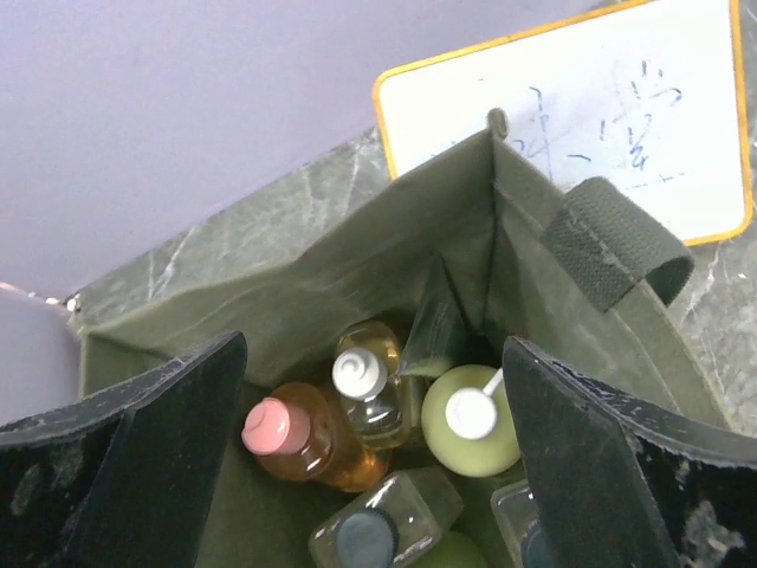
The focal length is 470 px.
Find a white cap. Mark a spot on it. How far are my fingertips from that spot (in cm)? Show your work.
Where the fingertips would meet: at (380, 345), depth ≈ 14.9 cm
White cap: at (358, 373), depth ≈ 28.1 cm
Ahead = object depth - fingertip depth = 28.1 - 14.9 = 13.2 cm
Right of the fingertips ≈ -1.2 cm
Down from the fingertips ≈ 3.3 cm
Total distance = √(ahead² + right² + down²) = √(13.2² + (-1.2)² + 3.3²) = 13.7 cm
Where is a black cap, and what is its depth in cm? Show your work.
Position in the image: (367, 533)
Opposite edges: (335, 538), (396, 538)
Span in the image = 396 - 335 = 61 px
Physical span ≈ 3.5 cm
Depth = focal length × physical span / span in the image = 470 × 3.5 / 61 = 27.0 cm
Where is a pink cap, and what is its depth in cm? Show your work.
Position in the image: (277, 426)
Opposite edges: (246, 418), (305, 442)
Span in the image = √((305 - 246)² + (442 - 418)²) = 64 px
Physical span ≈ 3.9 cm
Depth = focal length × physical span / span in the image = 470 × 3.9 / 64 = 28.6 cm
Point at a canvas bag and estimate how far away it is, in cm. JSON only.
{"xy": [574, 272], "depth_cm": 16.6}
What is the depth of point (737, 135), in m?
0.385
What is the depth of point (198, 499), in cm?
11.2
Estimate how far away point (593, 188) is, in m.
0.165
